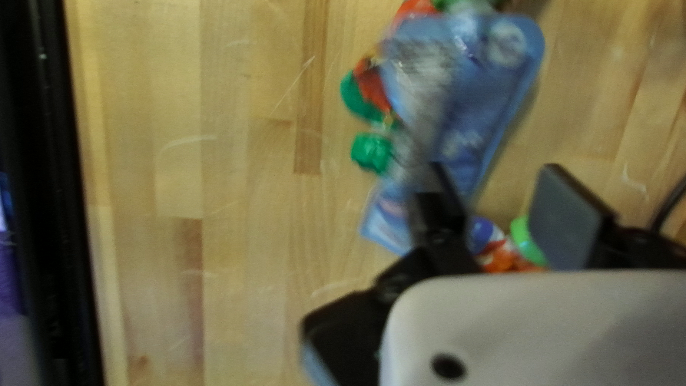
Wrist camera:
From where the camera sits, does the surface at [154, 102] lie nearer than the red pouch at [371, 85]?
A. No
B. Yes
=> A. No
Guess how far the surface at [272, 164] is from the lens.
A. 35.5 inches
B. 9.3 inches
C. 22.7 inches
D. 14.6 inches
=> B. 9.3 inches
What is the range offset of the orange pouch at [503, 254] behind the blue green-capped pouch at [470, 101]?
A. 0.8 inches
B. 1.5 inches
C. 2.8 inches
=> C. 2.8 inches
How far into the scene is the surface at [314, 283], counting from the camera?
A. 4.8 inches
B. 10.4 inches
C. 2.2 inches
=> B. 10.4 inches
